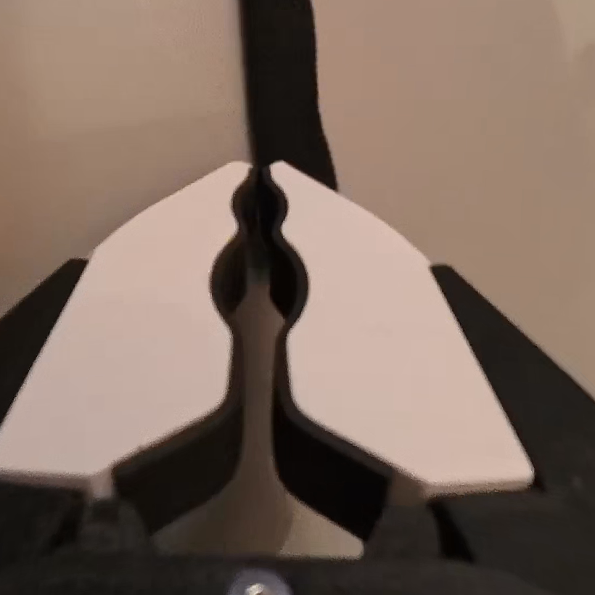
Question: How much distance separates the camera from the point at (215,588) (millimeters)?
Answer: Looks like 56 millimeters.

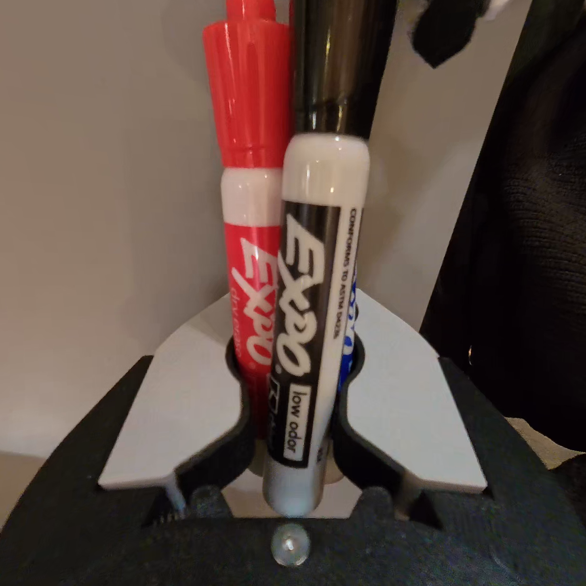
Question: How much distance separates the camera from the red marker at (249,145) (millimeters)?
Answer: Looks like 70 millimeters.

